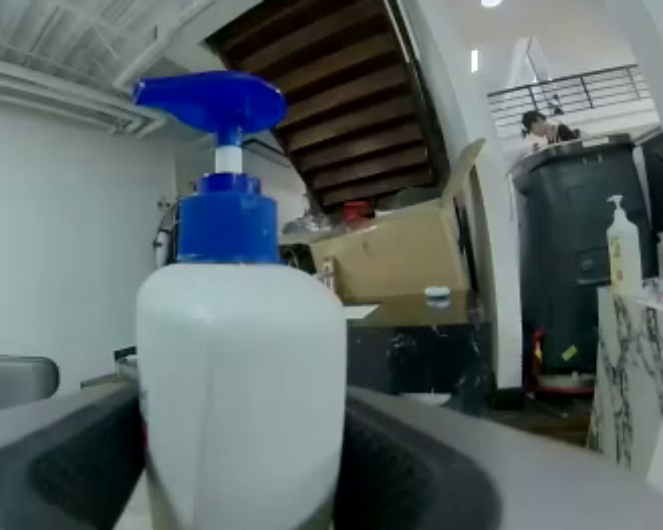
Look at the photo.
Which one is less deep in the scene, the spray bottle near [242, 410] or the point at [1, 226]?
It's the spray bottle near [242, 410].

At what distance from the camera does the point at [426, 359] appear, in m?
Looks like 0.67 meters.

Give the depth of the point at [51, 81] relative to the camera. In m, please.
Roughly 1.41 meters.

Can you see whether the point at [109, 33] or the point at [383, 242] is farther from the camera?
The more distant is the point at [109, 33].

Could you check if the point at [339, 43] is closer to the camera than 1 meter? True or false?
false

